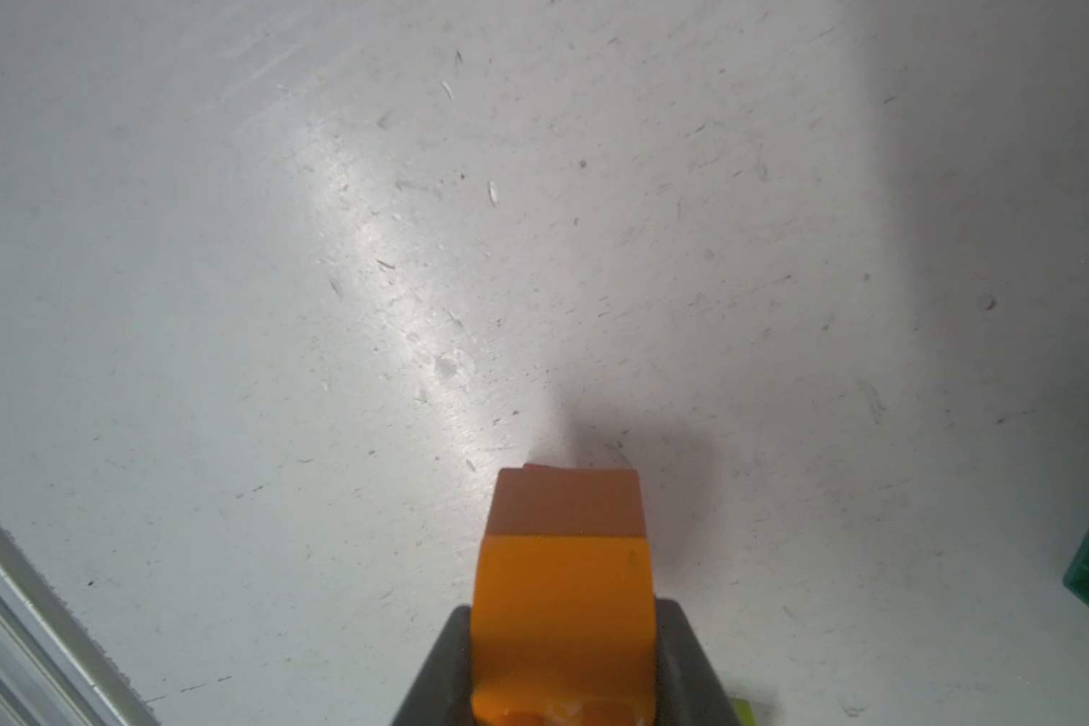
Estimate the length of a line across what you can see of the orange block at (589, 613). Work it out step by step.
True size: about 3.1 cm
Edge pixels: (472, 613), (654, 613)
Size in pixels = 654 - 472 = 182 px
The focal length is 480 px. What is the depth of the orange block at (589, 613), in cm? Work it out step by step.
Distance = focal length * true size / size in pixels = 480 * 3.1 / 182 = 8.2 cm
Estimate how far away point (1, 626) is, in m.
0.176
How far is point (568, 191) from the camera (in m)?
0.113
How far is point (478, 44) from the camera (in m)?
0.106
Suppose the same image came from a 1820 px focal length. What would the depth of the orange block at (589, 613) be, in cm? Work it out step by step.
Distance = focal length * true size / size in pixels = 1820 * 3.1 / 182 = 31.0 cm
